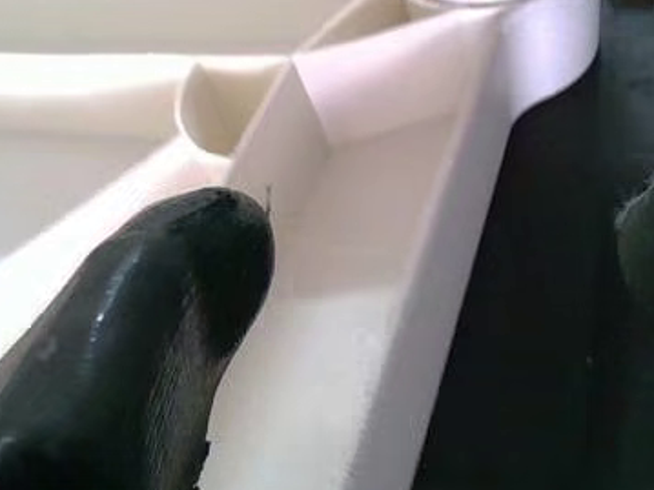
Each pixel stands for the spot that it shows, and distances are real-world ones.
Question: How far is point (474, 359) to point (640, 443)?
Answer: 1.5 in

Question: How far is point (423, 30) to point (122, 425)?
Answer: 5.5 in

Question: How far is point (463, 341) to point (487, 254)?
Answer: 1.0 in

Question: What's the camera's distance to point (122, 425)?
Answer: 2.5 in

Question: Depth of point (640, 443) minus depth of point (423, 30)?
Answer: -1.4 in

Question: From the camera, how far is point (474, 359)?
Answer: 6.5 in

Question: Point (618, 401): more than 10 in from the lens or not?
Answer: No

